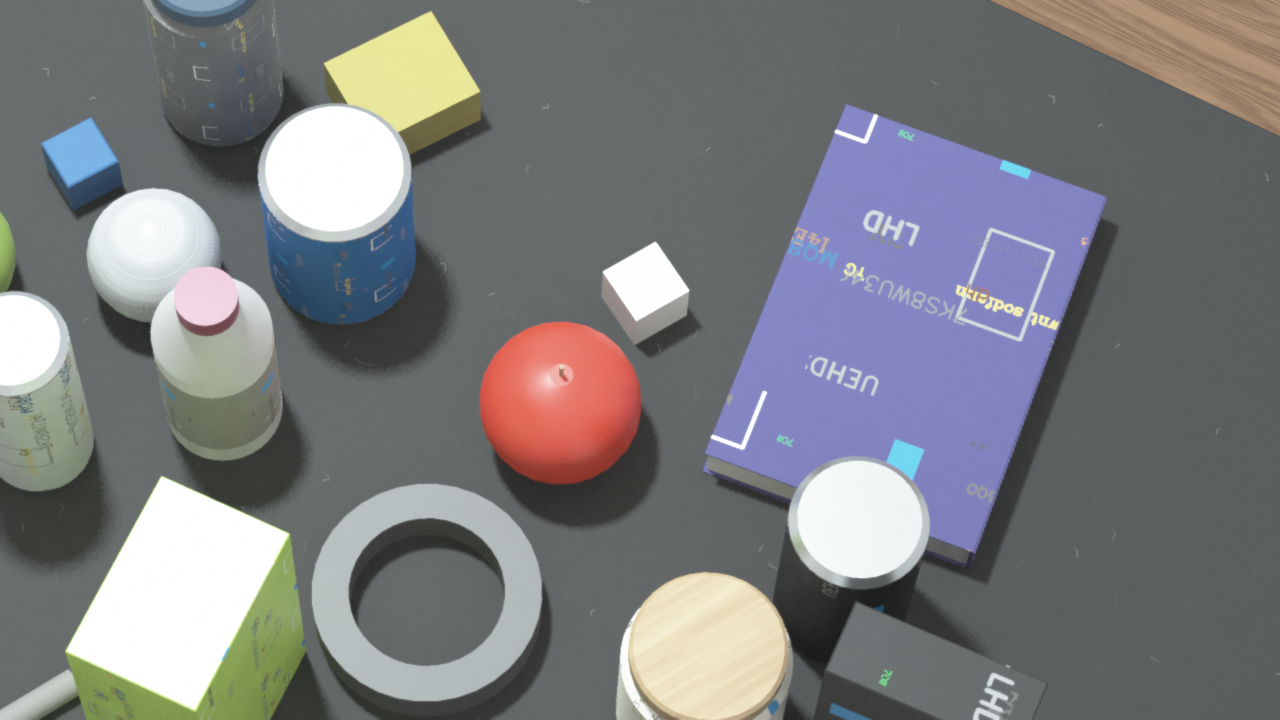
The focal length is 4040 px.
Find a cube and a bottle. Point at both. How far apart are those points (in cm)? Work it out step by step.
Cube: at (645, 293), depth ≈ 201.8 cm
Bottle: at (217, 365), depth ≈ 191.4 cm
Offset in the image plane ≈ 20.6 cm
Depth offset = 201.8 − 191.4 = 10.4 cm
Total distance = √(offset in the image plane² + depth offset²) = √(20.6² + 10.4²) = 23.1 cm
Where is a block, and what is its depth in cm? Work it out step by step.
Position in the image: (408, 82)
Opposite edges: (377, 38), (429, 144)
Apparent size = √((429 − 377)² + (144 − 38)²) = 118 px
True size ≈ 6.0 cm
Depth = focal length × true size / apparent size = 4040 × 6.0 / 118 = 205.4 cm
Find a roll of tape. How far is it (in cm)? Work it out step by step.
Position in the image: (401, 523)
Opposite edges: (312, 600), (541, 600)
Apparent size = 541 − 312 = 229 px
True size ≈ 11.1 cm
Depth = focal length × true size / apparent size = 4040 × 11.1 / 229 = 195.8 cm
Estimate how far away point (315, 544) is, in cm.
199.4
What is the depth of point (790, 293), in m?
2.027
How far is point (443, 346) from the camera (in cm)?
203.7
